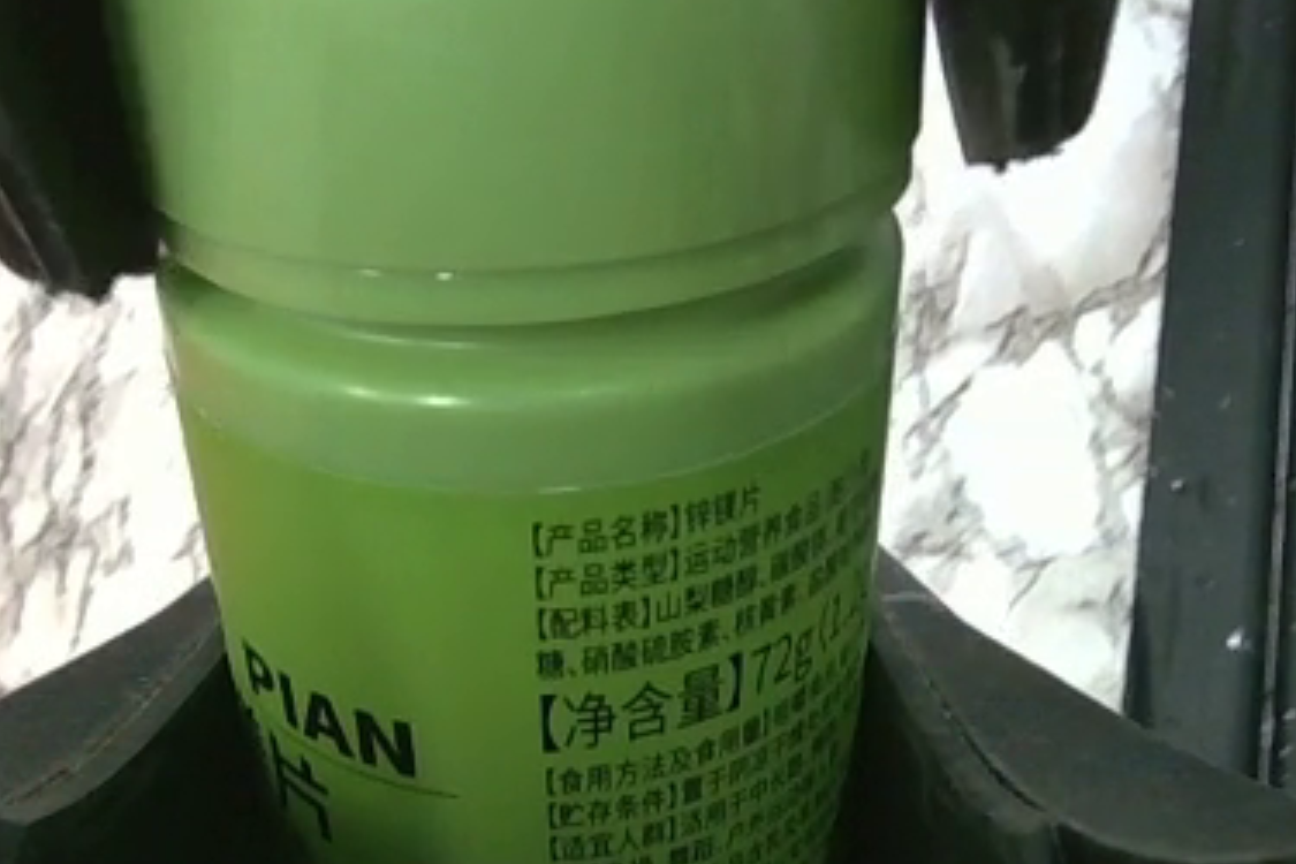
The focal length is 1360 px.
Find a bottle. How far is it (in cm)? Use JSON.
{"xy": [527, 119], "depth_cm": 6.3}
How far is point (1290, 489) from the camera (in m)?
0.35
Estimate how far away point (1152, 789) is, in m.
0.07
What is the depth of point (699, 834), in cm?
8.9
